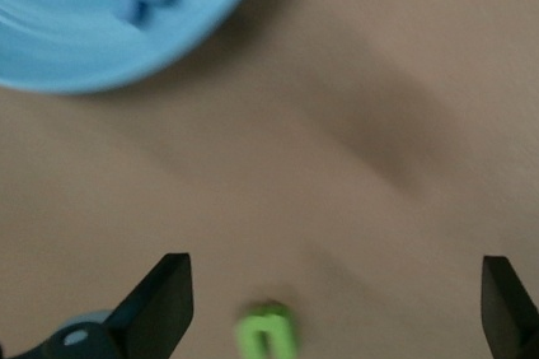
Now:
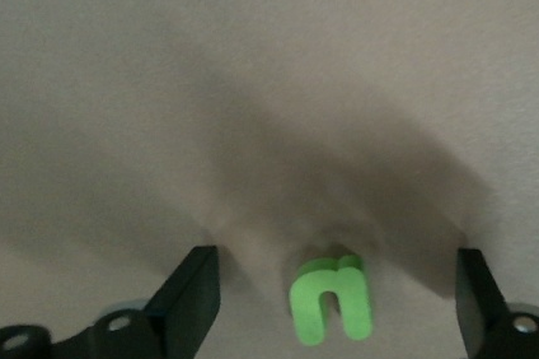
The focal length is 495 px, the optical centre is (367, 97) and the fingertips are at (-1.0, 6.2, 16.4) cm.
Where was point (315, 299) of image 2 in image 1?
[250, 335]
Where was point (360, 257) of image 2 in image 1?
[286, 307]
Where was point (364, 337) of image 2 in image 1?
out of view
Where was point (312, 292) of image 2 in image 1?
[248, 330]
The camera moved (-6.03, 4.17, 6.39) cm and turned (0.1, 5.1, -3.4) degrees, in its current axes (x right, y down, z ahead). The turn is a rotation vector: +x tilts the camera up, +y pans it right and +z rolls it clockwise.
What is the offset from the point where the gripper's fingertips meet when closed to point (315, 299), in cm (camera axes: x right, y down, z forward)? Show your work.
Match in image 1: (250, 335)
Lens distortion: small
Corrected for the turn = (250, 335) rotated by (-0.1, -5.1, 3.4) degrees = (188, 334)
Disparity in x = 188 - 315 = -127 px
Pixels from centre = 188 - 367 = -179 px
Depth = (focal length × move right - pixels from centre × move ahead) / disparity = (495 × (-6.03) - (-179) × 6.39) / (-127) = (-2984.85 - (-1143.81)) / (-127) = -1841.04 / (-127) = 14.5 cm
Right of the camera = (x - centre x) × depth / focal length = (315 - 367) × 14.5 / 495 = -1.5 cm
Down from the camera = (y - centre y) × depth / focal length = (299 - 97) × 14.5 / 495 = 5.9 cm
Offset = (right, down, depth) - fingertips = (-1.5, 5.9, 14.5) - (-1.0, 6.2, 16.4) = (-0.5, -0.3, -1.9) cm
If I closed now, would that point be between the fingertips? yes
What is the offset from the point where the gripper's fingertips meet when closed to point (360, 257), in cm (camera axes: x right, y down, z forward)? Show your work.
Match in image 1: (286, 307)
Lens distortion: small
Corrected for the turn = (286, 307) rotated by (-0.1, -5.1, 3.4) degrees = (227, 306)
Disparity in x = 227 - 360 = -133 px
Pixels from centre = 227 - 367 = -140 px
Depth = (focal length × move right - pixels from centre × move ahead) / disparity = (495 × (-6.03) - (-140) × 6.39) / (-133) = (-2984.85 - (-894.6)) / (-133) = -2090.25 / (-133) = 15.7 cm
Right of the camera = (x - centre x) × depth / focal length = (360 - 367) × 15.7 / 495 = -0.2 cm
Down from the camera = (y - centre y) × depth / focal length = (257 - 97) × 15.7 / 495 = 5.1 cm
Offset = (right, down, depth) - fingertips = (-0.2, 5.1, 15.7) - (-1.0, 6.2, 16.4) = (0.8, -1.1, -0.7) cm
If I closed now, would that point be between the fingertips? maybe
